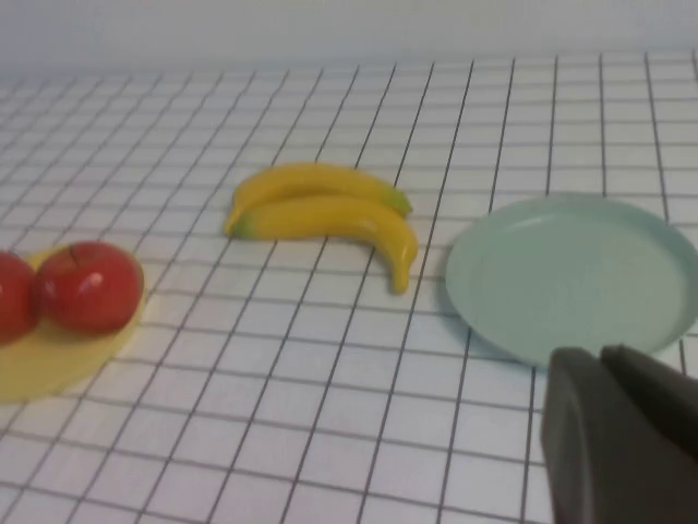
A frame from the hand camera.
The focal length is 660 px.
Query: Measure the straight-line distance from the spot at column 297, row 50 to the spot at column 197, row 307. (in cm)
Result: approx 43.4 centimetres
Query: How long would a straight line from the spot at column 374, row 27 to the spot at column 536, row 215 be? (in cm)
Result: About 37.3 centimetres.
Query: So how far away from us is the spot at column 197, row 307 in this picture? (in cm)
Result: It's roughly 56.8 centimetres from the lens.
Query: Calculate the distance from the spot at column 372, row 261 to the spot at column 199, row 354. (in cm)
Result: Approximately 16.4 centimetres.
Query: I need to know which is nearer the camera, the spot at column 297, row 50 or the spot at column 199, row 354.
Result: The spot at column 199, row 354 is closest.
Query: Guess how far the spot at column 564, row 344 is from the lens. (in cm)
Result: 47.0 centimetres from the camera.
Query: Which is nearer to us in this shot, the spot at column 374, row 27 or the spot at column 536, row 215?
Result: I'd say the spot at column 536, row 215.
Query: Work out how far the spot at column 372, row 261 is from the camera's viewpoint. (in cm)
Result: Close to 56.9 centimetres.
